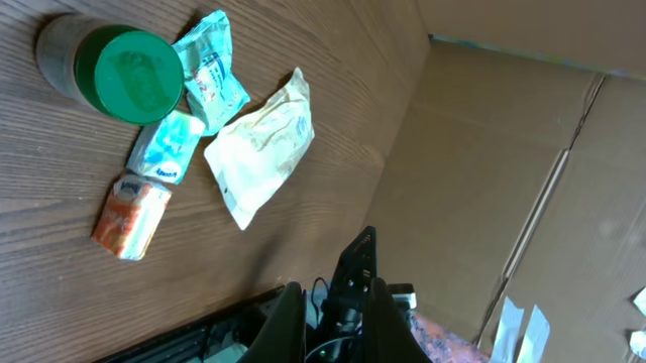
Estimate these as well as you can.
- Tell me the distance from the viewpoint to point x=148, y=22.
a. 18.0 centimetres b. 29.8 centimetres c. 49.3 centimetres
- b
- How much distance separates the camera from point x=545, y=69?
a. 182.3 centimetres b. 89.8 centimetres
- b
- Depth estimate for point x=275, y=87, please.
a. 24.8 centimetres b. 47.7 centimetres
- b
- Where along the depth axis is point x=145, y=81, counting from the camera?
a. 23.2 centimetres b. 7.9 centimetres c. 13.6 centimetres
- a
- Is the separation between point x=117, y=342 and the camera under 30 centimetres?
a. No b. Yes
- a
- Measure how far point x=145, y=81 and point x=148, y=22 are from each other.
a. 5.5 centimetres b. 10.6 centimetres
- b
